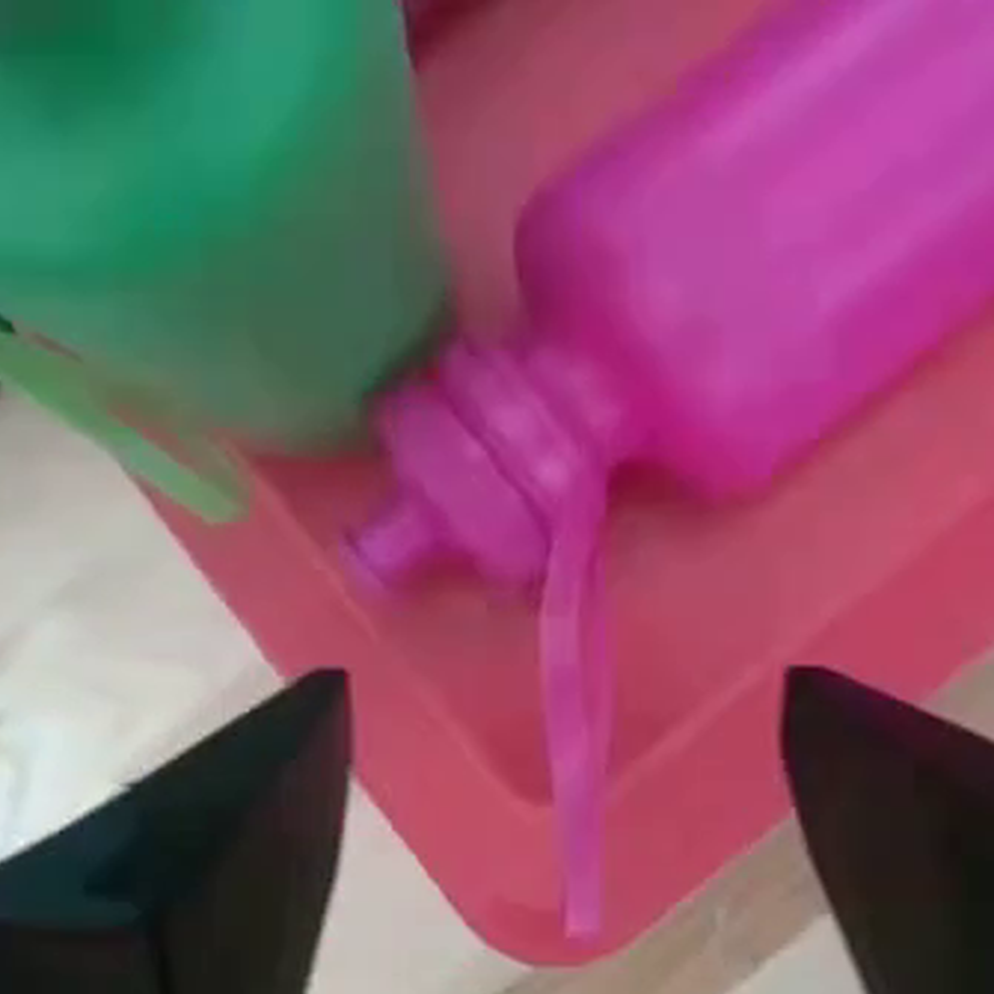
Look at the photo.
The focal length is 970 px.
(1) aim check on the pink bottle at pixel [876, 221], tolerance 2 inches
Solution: no
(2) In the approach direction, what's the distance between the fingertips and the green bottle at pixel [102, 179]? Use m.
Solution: 0.011
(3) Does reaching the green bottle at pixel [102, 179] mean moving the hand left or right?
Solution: left
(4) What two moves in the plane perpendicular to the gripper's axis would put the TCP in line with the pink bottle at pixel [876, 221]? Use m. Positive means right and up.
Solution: 0.059, 0.051
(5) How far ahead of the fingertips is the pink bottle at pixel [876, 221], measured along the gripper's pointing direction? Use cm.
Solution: 8.6
